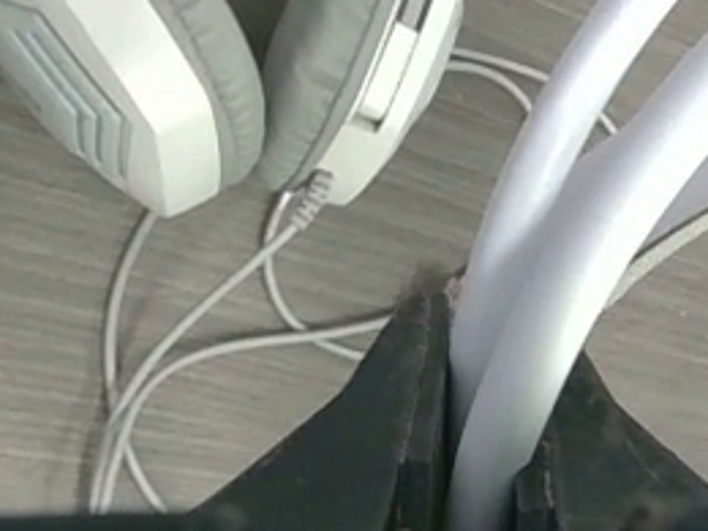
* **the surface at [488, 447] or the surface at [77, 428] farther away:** the surface at [77, 428]
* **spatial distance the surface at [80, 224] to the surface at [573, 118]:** 13 inches
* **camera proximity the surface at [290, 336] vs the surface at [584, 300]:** the surface at [584, 300]
